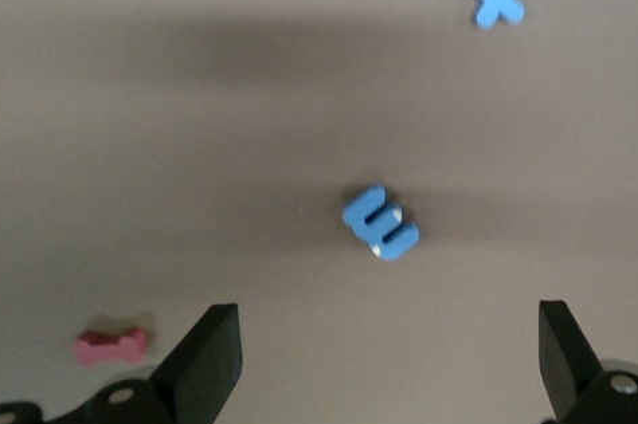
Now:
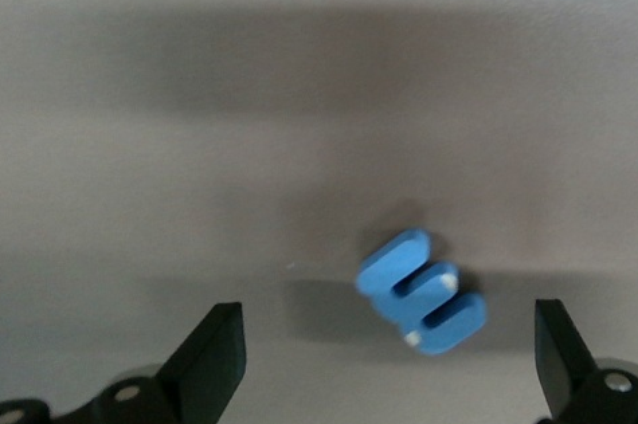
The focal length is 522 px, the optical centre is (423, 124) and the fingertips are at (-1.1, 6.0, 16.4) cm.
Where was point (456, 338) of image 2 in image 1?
[402, 249]
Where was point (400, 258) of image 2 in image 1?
[368, 201]
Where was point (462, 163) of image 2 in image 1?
[403, 144]
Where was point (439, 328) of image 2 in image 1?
[392, 243]
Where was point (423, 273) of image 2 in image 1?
[382, 211]
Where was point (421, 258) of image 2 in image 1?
[380, 201]
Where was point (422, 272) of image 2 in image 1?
[382, 210]
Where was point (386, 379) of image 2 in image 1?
[360, 277]
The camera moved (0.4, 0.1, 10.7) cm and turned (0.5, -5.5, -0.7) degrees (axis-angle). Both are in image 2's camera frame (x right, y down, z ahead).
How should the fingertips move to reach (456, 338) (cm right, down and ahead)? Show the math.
Match in image 1: (402, 249)
Lens distortion: small
With the camera's turn undone = (402, 249) rotated by (-0.5, 5.5, 0.7) degrees = (451, 254)
Shift in y = 254 - 338 = -84 px
Pixels from centre = 254 - 124 = 130 px
Depth = (focal length * move down - pixels from centre * move ahead) / shift = (522 * 0.1 - 130 * 10.7) / (-84) = (52.2 - 1391) / (-84) = -1338.8 / (-84) = 15.9 cm
Right of the camera = (x - centre x) * depth / focal length = (456 - 423) * 15.9 / 522 = 1.0 cm
Down from the camera = (y - centre y) * depth / focal length = (338 - 124) * 15.9 / 522 = 6.5 cm
From the fingertips = (right, down, depth) - fingertips = (1.0, 6.5, 15.9) - (-1.1, 6.0, 16.4) = (2.1, 0.5, -0.5) cm
Would closing now pinch that exact spot? maybe
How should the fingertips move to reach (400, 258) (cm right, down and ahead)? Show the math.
Match in image 1: (368, 201)
Lens distortion: small
With the camera's turn undone = (368, 201) rotated by (-0.5, 5.5, 0.7) degrees = (417, 205)
Shift in y = 205 - 258 = -53 px
Pixels from centre = 205 - 124 = 81 px
Depth = (focal length * move down - pixels from centre * move ahead) / shift = (522 * 0.1 - 81 * 10.7) / (-53) = (52.2 - 866.7) / (-53) = -814.5 / (-53) = 15.4 cm
Right of the camera = (x - centre x) * depth / focal length = (400 - 423) * 15.4 / 522 = -0.7 cm
Down from the camera = (y - centre y) * depth / focal length = (258 - 124) * 15.4 / 522 = 4.0 cm
From the fingertips = (right, down, depth) - fingertips = (-0.7, 4.0, 15.4) - (-1.1, 6.0, 16.4) = (0.4, -2.0, -1.0) cm
Would closing now pinch that exact spot? no
